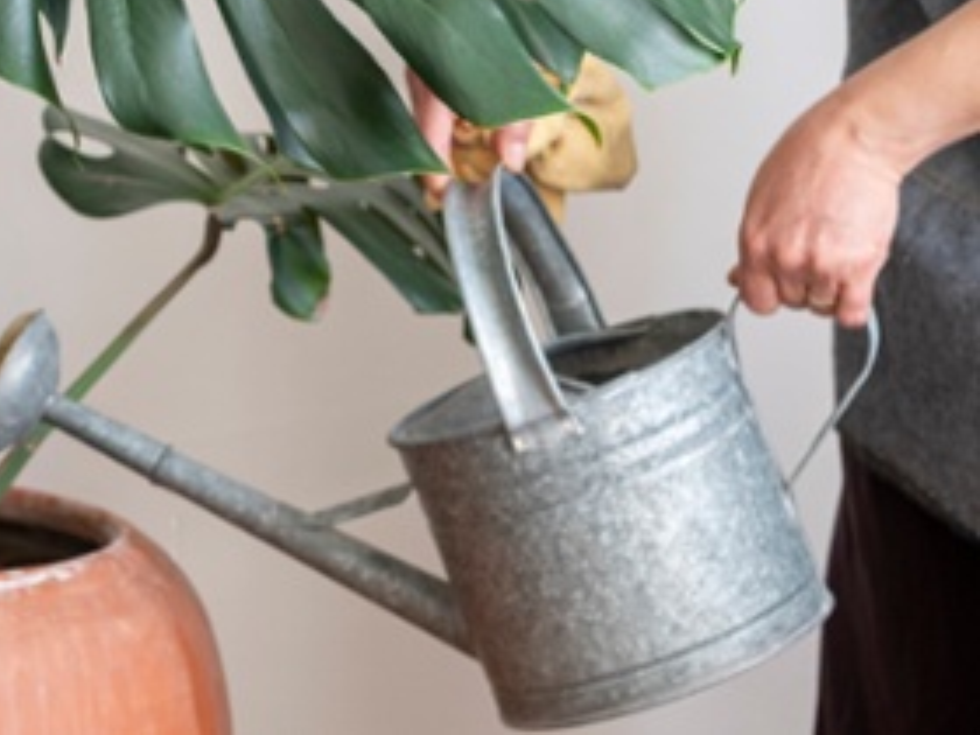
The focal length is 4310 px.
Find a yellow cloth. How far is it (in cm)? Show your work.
Position in the image: (565, 141)
Opposite edges: (456, 173), (628, 124)
Apparent size = √((628 − 456)² + (173 − 124)²) = 179 px
True size ≈ 9.4 cm
Distance = focal length × true size ÷ apparent size = 4310 × 9.4 ÷ 179 = 226.3 cm
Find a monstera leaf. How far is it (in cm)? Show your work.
Position in the image: (257, 201)
Opposite edges: (40, 145), (449, 264)
Apparent size = √((449 − 40)² + (264 − 145)²) = 426 px
True size ≈ 22.1 cm
Distance = focal length × true size ÷ apparent size = 4310 × 22.1 ÷ 426 = 223.6 cm
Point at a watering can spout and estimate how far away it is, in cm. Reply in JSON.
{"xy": [208, 488], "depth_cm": 206.3}
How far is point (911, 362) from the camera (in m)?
2.147
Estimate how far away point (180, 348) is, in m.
2.674
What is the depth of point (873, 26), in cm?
222.1
